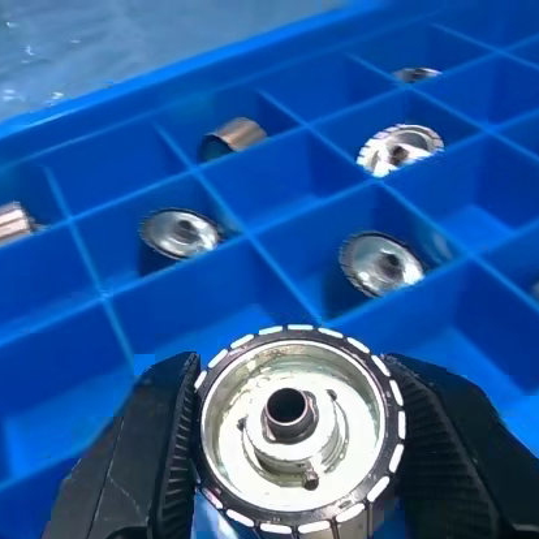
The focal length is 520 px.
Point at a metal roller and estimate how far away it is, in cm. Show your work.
Location: (304, 417)
Edges: (198, 445), (402, 441)
Size in the image = √((402 - 198)² + (445 - 441)²) = 204 px
Real size ≈ 3.2 cm
Depth = focal length · real size / size in the image = 520 · 3.2 / 204 = 8.2 cm
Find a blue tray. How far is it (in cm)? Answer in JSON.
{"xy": [46, 324], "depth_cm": 16.9}
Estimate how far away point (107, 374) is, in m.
0.193
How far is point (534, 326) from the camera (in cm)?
15.7
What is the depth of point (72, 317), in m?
0.172
